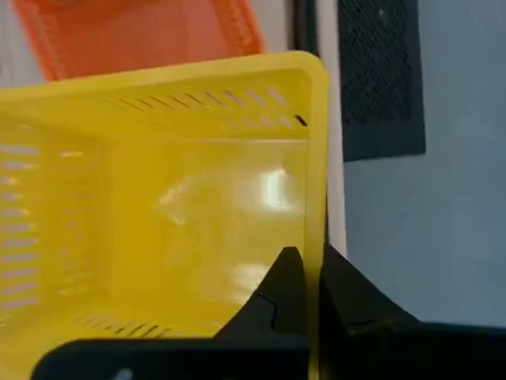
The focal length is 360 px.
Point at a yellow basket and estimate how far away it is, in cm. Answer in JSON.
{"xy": [145, 171], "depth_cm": 18.8}
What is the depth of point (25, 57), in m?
0.332
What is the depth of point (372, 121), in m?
0.674
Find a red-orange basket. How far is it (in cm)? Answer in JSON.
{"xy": [95, 36], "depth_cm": 30.2}
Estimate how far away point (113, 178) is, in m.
0.195
